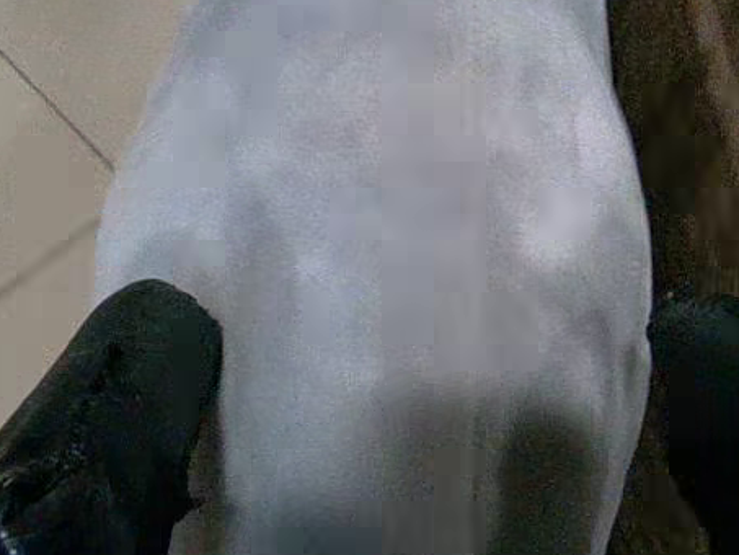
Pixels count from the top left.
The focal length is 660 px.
How much distance lies between pixel <116, 451> and pixel <464, 57>, point to point (millimeters)? No need to be exact.
Answer:
Approximately 77 millimeters
Need the farther of pixel <552, 159> and pixel <88, 395> from the camera.
Answer:
Pixel <552, 159>
I want to know how far pixel <296, 110> is from the camera. Report lengths in millimeters. No need to be exact.
Answer:
Approximately 111 millimeters
